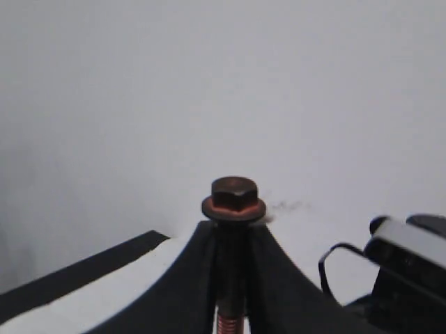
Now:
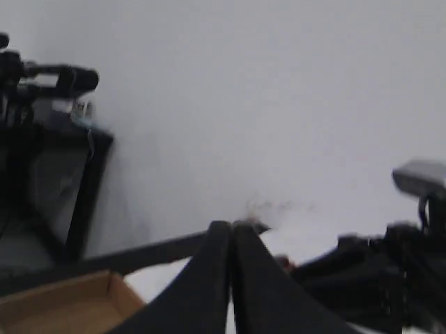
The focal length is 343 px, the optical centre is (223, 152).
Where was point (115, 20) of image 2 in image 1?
out of view
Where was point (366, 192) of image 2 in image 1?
hidden
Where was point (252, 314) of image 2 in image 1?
on the gripper
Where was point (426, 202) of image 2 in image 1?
moved
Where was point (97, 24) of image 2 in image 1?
out of view
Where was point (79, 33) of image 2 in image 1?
out of view
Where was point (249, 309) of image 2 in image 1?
on the gripper
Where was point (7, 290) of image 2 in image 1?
out of view
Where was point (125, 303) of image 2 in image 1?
out of view
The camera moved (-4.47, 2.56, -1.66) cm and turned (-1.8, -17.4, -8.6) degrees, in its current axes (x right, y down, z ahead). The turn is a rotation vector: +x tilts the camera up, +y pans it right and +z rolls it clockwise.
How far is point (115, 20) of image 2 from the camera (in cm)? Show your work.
Same point in image 1: out of view, so can't triangulate
Estimated depth: about 87.5 cm
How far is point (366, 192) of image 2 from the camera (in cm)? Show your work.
Same point in image 1: hidden, so can't triangulate
Estimated depth: about 54.8 cm
